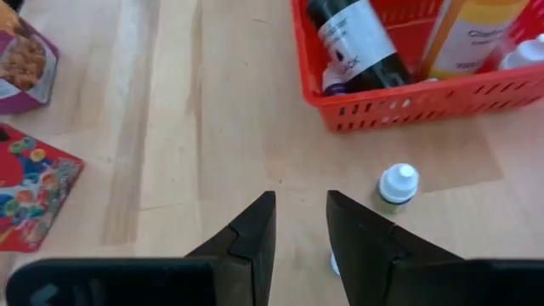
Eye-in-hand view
If the white cap at [399, 181] were moved to the opposite side of the gripper, would it then be to the right of the gripper from the camera's view? Answer: no
If the gripper moved a little to the right in this view, would it get closer to the white cap at [399, 181]? Answer: yes
